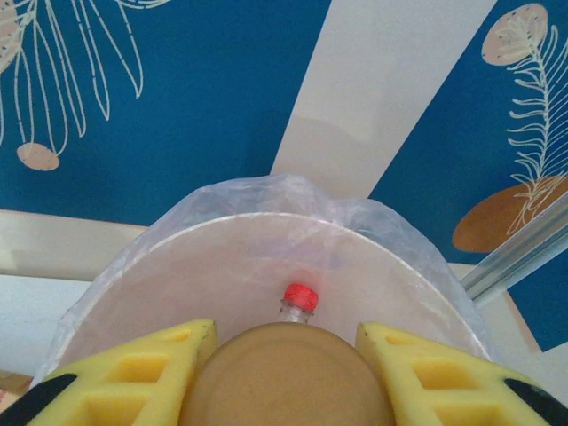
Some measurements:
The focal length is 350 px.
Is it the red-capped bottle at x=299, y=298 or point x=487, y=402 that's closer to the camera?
point x=487, y=402
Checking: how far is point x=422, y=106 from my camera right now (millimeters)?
329 millimeters
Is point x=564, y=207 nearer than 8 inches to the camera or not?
no
